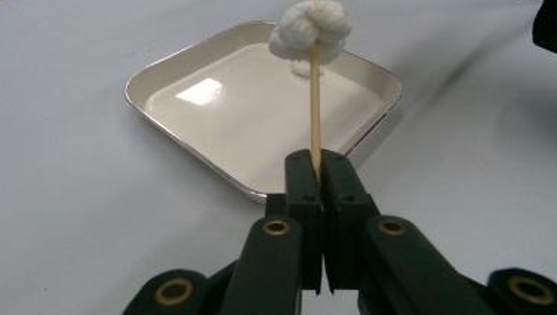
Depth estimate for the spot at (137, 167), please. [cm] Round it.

Roughly 19 centimetres from the viewpoint.

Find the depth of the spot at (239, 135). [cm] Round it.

Depth: 21 centimetres.

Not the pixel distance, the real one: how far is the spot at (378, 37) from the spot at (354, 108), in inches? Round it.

Somewhere around 5 inches.

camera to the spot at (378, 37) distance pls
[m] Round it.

Looks like 0.31 metres.

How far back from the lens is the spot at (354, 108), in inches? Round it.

Estimated at 9 inches.

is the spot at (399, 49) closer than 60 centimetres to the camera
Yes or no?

yes

